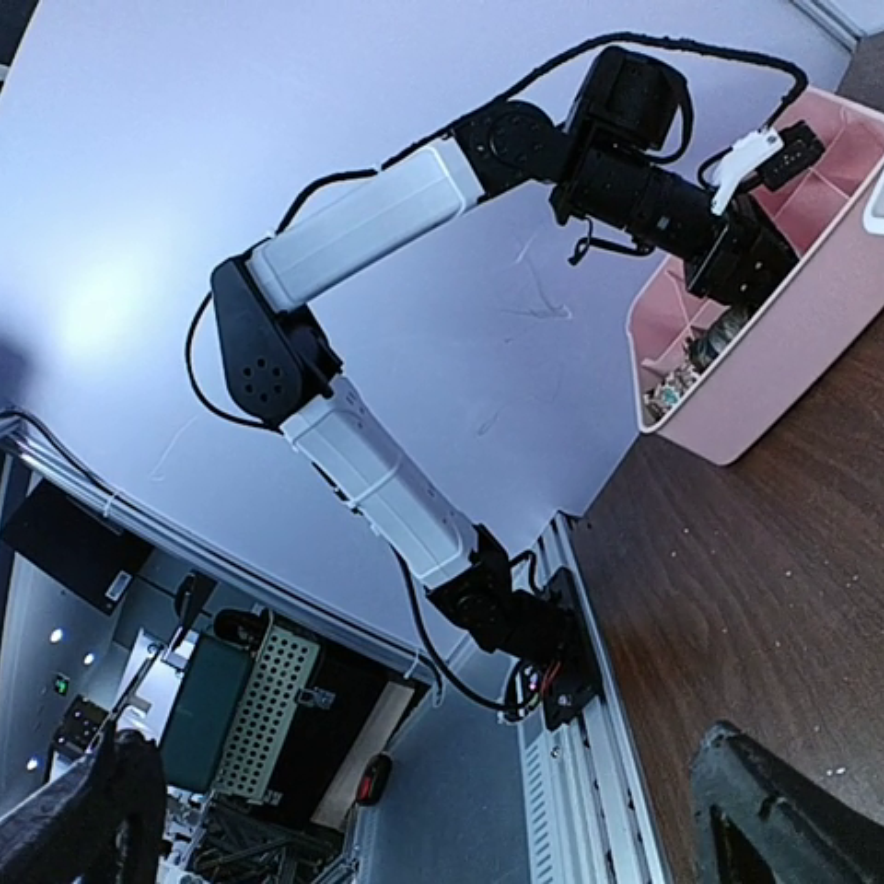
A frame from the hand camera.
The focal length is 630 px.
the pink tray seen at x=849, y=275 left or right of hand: right
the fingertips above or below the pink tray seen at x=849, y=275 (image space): below
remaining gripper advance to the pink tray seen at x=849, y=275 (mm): 293
